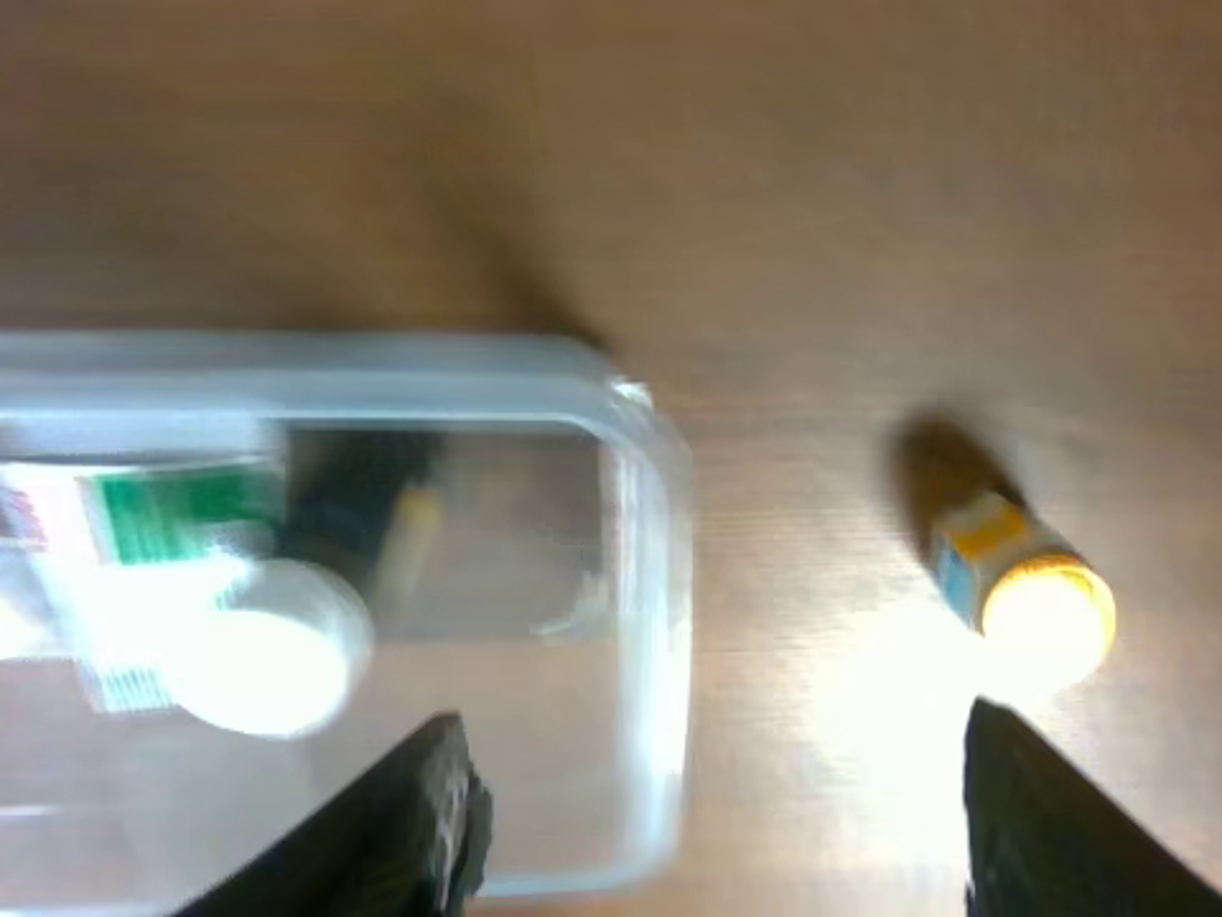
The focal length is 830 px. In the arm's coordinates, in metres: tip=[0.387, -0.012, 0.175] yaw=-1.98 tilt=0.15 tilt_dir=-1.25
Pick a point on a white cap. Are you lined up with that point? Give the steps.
White cap: pixel (266, 661)
Where the gripper would land: (626, 378)
Offset right in the image ≈ -0.076 m
Offset up in the image ≈ -0.028 m
Image right, in the arm's axes = (cos(yaw), sin(yaw)) = (cos(-1.98), sin(-1.98)) = (-0.398, -0.917)
Image up, in the arm's axes = (-sin(yaw), cos(yaw)) = (0.917, -0.398)
Move = offset right · image right + offset up · image up = -0.076 · (-0.398, -0.917) + (-0.028) · (0.917, -0.398) = (0.005, 0.081) m
New position = tip + move = (0.387, -0.012) + (0.005, 0.081) = (0.392, 0.069) m
Length of the move = √(0.005² + 0.081²) = 0.081 m
Lined up (within 0.02 m)? 0.081 ≥ 0.02, so no
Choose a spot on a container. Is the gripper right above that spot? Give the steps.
Container: pixel (72, 803)
Where the gripper would land: (626, 378)
Offset right in the image ≈ -0.208 m
Offset up in the image ≈ -0.158 m
Image right, in the arm's axes = (cos(yaw), sin(yaw)) = (cos(-1.98), sin(-1.98)) = (-0.398, -0.917)
Image up, in the arm's axes = (-sin(yaw), cos(yaw)) = (0.917, -0.398)
Move = offset right · image right + offset up · image up = -0.208 · (-0.398, -0.917) + (-0.158) · (0.917, -0.398) = (-0.062, 0.254) m
New position = tip + move = (0.387, -0.012) + (-0.062, 0.254) = (0.325, 0.242) m
Length of the move = √((-0.062)² + 0.254²) = 0.261 m
Lined up (within 0.02 m)? 0.261 ≥ 0.02, so no
